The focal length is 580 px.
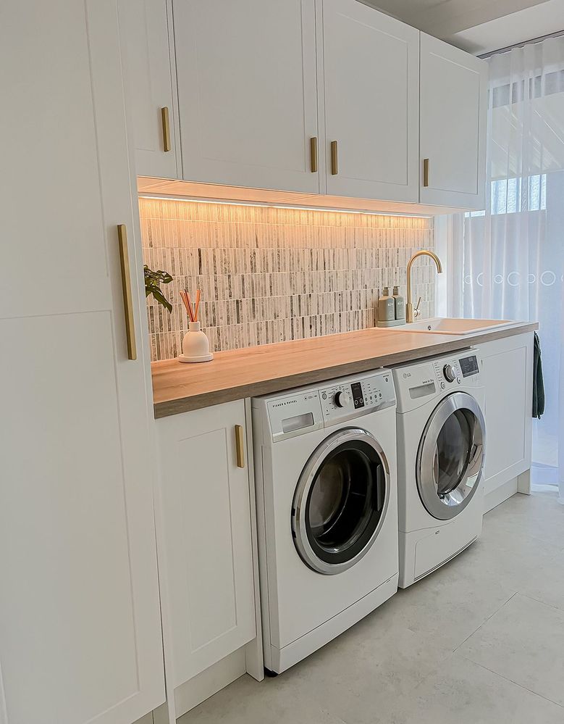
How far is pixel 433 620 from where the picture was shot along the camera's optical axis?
2100 mm

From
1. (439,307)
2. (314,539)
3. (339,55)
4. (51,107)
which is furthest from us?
(439,307)

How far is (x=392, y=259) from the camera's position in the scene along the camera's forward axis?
327 cm

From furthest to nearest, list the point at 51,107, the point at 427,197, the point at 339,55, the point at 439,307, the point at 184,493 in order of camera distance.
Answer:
the point at 439,307
the point at 427,197
the point at 339,55
the point at 184,493
the point at 51,107

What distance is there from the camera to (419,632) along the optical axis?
2035mm

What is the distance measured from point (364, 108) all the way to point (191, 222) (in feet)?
2.86

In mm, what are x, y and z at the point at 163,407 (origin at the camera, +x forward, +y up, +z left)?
(1489, -116, 303)

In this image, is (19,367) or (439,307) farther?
(439,307)

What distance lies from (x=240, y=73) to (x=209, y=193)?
0.41 metres

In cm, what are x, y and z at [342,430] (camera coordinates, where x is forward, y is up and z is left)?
(190, -22, -20)

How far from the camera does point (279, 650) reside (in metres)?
1.79

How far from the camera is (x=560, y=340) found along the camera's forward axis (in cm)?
320

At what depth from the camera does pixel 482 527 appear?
2.85 meters

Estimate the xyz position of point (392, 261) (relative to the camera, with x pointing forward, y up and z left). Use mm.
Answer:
(3268, 560, -621)

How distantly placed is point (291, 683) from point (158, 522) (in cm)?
76

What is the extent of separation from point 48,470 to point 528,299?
9.27ft

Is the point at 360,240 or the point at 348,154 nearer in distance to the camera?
the point at 348,154

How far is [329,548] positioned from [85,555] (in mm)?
858

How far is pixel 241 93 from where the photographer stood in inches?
76.7

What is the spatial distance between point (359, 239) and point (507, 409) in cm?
115

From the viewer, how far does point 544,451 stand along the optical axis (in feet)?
11.1

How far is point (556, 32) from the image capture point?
9.82 ft

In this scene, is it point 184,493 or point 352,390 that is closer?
point 184,493
